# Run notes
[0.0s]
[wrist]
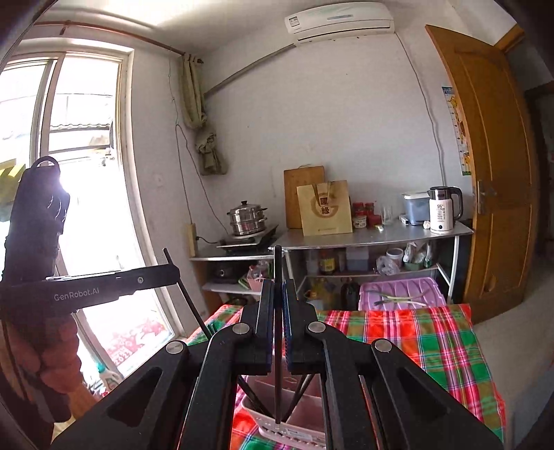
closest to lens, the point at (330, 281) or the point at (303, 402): point at (303, 402)
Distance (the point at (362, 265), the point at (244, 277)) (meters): 0.83
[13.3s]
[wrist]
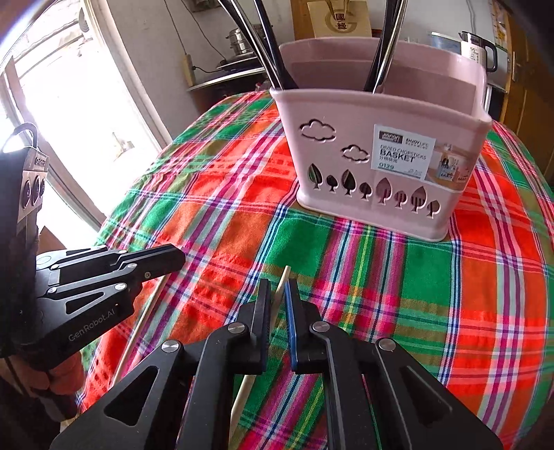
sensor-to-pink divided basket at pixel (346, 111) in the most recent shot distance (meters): 0.11
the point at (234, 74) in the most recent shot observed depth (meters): 0.91
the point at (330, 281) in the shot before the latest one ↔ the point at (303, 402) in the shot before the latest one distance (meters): 1.38
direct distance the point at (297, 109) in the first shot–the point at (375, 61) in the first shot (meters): 0.75
